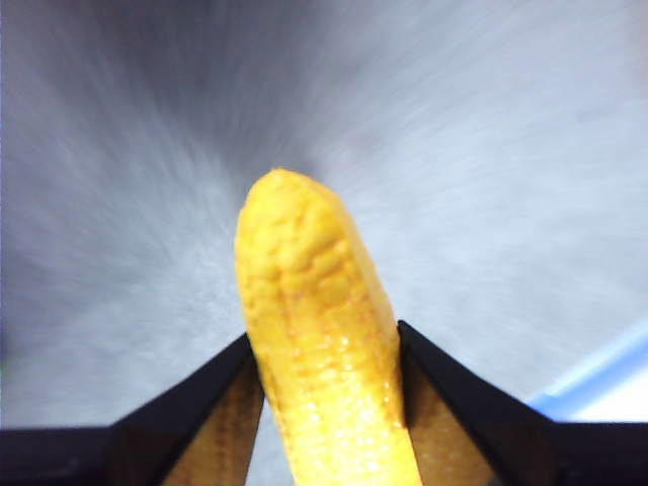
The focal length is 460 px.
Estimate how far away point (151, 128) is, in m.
0.186
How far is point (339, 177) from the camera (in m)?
0.208
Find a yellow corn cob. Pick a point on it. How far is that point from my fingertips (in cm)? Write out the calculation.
Where the fingertips would meet: pixel (331, 336), depth ≈ 13.3 cm
Yellow corn cob: pixel (322, 333), depth ≈ 10.1 cm
Ahead = object depth − fingertip depth = 10.1 − 13.3 = -3.2 cm
Right of the fingertips ≈ -0.2 cm
Down from the fingertips ≈ -0.7 cm
Distance = √(ahead² + right² + down²) = √((-3.2)² + (-0.2)² + (-0.7)²) = 3.3 cm
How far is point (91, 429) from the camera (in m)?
0.057
